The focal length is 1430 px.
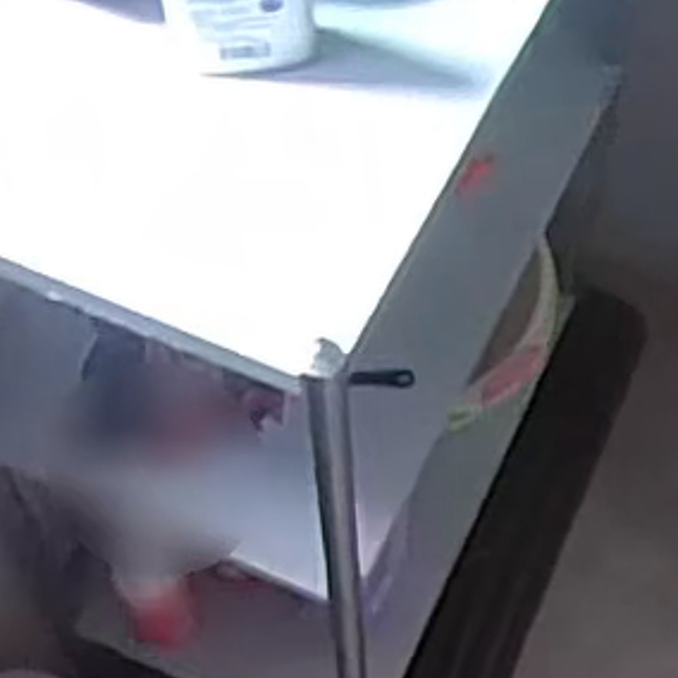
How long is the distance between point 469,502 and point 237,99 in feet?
2.261

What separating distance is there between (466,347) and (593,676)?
0.381 metres

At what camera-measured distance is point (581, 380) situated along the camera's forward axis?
1.574 metres

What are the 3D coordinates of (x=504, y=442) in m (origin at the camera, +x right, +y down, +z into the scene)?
(0.171, 0.106, 1.464)

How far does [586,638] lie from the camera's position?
148.9 cm

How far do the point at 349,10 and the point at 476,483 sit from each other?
2.232 ft

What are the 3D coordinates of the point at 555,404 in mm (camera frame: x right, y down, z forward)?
(237, 72, 1555)

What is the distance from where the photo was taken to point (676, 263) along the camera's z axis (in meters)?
1.528

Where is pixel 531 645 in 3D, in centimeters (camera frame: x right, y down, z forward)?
(20.2, 32.0, 150.2)

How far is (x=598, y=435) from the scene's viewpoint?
1.569m

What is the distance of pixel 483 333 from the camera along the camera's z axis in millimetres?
1371

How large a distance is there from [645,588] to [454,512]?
0.229 meters

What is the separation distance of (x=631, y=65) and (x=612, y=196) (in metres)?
0.193

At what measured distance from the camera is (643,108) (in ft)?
4.479

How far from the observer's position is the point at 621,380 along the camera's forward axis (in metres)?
1.583

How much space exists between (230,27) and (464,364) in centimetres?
61.6

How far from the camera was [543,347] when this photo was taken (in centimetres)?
145.7

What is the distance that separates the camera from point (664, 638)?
1479mm
